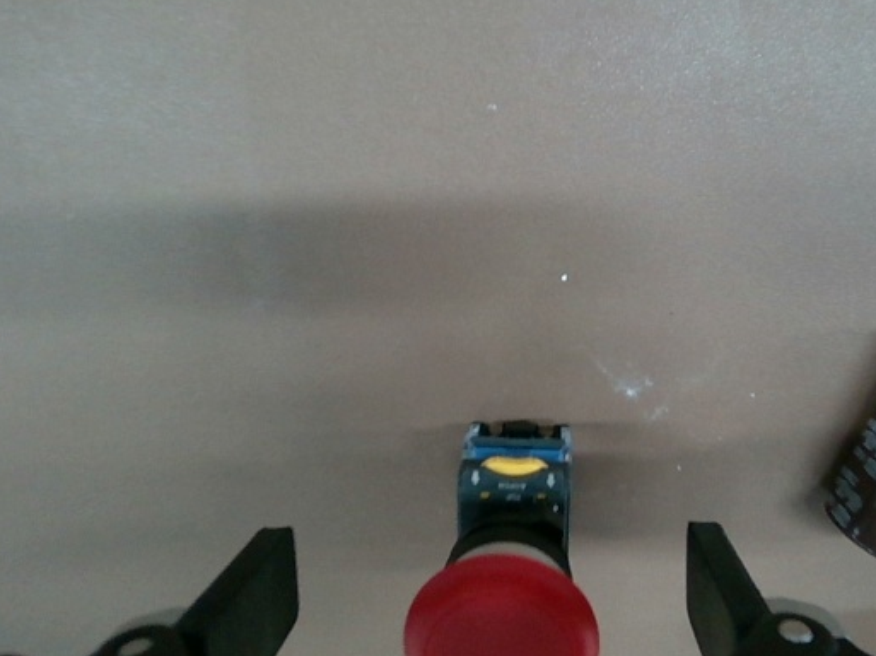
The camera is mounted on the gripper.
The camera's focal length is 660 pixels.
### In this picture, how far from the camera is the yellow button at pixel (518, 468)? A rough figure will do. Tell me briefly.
Looks like 160 mm.

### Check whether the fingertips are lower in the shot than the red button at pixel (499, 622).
No.

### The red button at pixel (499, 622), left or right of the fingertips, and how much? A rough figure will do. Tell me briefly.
Roughly 4 mm to the right.

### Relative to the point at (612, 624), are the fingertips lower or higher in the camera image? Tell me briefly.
In the camera image, the fingertips appear higher than the point at (612, 624).

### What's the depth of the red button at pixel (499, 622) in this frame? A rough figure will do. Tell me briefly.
Somewhere near 123 mm.

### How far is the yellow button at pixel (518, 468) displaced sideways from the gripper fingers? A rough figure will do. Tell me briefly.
Should be 6 mm to the right.

